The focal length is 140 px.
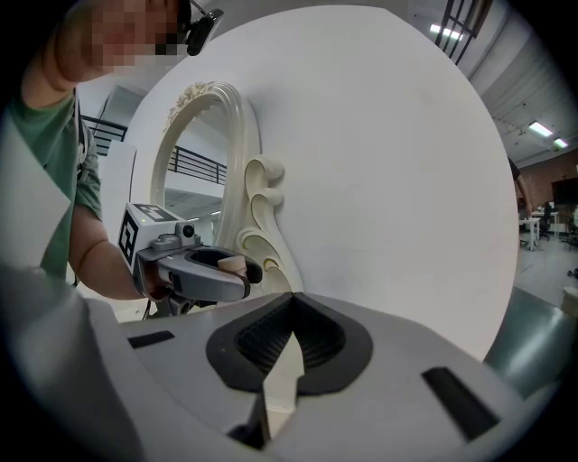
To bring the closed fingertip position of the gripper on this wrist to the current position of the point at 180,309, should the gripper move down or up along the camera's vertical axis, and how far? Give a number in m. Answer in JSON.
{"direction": "down", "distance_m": 0.050}

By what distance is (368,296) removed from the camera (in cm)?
19.6

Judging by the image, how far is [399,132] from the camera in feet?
0.555

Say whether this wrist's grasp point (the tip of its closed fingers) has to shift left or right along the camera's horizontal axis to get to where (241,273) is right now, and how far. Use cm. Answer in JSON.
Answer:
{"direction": "left", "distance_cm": 4.4}

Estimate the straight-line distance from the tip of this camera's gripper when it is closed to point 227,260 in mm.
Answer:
69

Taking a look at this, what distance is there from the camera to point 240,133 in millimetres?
232

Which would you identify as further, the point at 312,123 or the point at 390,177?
the point at 312,123

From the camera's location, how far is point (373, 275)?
0.636ft

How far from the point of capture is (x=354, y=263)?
203 mm

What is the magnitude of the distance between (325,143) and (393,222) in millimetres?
172

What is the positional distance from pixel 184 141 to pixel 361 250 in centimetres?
507.2

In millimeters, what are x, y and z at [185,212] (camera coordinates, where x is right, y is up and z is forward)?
(-4248, 627, 4704)

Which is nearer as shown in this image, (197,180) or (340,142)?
(340,142)

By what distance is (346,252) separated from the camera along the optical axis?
207mm

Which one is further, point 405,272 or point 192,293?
point 405,272

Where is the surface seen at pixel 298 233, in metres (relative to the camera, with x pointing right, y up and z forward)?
(0.013, -0.009, 0.234)

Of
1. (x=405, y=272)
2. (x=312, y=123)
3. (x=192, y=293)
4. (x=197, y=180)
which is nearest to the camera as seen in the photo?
(x=192, y=293)

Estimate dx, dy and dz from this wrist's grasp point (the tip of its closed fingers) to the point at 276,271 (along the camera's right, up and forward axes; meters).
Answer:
(-0.016, -0.019, 0.115)

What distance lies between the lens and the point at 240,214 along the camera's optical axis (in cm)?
23.7

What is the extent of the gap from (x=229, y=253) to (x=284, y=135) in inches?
9.03

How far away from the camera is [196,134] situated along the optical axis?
129.55 inches

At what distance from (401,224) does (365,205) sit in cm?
6.6

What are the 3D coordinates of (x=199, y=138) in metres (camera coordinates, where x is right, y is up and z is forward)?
(-2.926, 2.863, 3.411)

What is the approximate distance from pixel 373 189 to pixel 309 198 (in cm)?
10.4

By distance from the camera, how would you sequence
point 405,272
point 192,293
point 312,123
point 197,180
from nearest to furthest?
point 192,293 → point 405,272 → point 312,123 → point 197,180

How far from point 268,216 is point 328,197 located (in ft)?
0.345

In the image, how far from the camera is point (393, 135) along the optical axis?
0.173 metres
